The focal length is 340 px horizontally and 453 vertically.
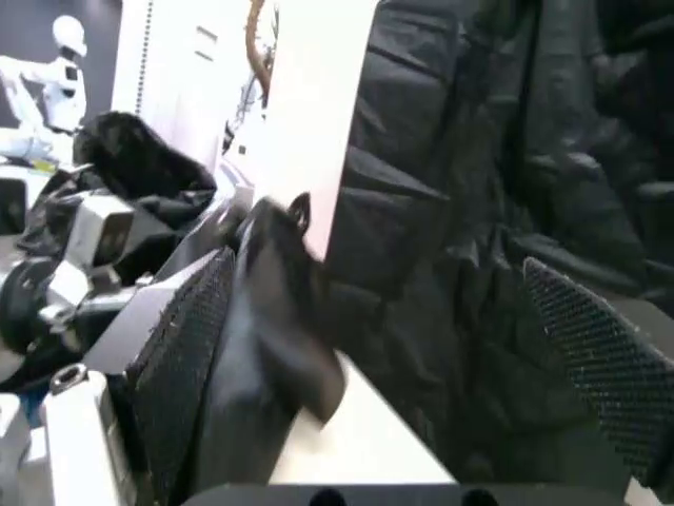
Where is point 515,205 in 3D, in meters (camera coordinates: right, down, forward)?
(0.179, -0.036, 0.332)

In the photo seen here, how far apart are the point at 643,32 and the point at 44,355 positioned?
524mm

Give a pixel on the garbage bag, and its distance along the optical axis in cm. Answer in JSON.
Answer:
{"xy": [484, 201], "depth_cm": 35.6}

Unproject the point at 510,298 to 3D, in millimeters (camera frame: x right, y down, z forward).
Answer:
(170, 32, 325)

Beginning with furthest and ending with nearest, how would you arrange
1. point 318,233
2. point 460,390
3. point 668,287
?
point 318,233 > point 460,390 > point 668,287

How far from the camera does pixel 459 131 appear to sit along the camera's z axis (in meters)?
0.360

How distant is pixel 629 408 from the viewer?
3.03 inches

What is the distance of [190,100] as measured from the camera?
4.260 ft

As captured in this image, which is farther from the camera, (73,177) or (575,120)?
(73,177)

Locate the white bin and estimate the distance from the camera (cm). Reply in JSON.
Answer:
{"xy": [312, 117], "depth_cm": 63.2}

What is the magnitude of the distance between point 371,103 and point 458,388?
0.805 ft

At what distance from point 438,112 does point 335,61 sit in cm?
29.2

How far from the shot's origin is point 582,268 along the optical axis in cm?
27.9

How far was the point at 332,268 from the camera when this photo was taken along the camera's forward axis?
402 mm

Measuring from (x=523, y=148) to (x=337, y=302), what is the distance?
23.1 cm

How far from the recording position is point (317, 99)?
24.60 inches

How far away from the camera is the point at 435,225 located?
0.377m

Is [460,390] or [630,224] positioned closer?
[630,224]

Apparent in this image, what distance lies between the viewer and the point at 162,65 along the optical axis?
47.93 inches
